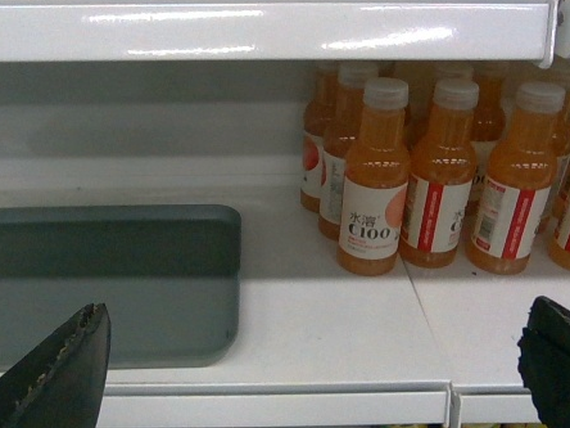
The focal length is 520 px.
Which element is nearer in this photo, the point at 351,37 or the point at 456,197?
the point at 351,37

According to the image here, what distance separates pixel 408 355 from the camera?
441mm

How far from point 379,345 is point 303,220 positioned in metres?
0.211

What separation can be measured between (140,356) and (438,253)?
31.5cm

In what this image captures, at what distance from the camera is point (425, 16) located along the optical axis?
0.846ft

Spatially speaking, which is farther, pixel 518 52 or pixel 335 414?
pixel 335 414

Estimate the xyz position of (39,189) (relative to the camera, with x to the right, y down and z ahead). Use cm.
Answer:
(-33.4, -3.4, 67.9)

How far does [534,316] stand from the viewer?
98 mm

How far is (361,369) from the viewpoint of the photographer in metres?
0.426

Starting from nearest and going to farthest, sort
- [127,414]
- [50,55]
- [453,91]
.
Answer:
[50,55] → [127,414] → [453,91]

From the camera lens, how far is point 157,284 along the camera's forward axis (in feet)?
1.671

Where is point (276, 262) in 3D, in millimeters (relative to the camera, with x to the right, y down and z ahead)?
(-9, 51, 548)

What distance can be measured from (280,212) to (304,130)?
107 millimetres

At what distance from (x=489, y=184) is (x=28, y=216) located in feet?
1.720

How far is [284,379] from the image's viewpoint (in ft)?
1.354

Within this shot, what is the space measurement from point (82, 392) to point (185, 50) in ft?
0.665

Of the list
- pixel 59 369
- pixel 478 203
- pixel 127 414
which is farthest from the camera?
pixel 478 203

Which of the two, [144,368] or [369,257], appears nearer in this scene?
[144,368]

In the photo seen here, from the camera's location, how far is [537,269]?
1.815ft

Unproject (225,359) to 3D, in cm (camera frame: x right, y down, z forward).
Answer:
(-5.0, 12.1, 42.9)

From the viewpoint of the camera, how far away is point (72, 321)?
89 millimetres

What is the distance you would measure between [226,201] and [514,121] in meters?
0.343

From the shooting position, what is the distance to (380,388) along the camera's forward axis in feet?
1.364
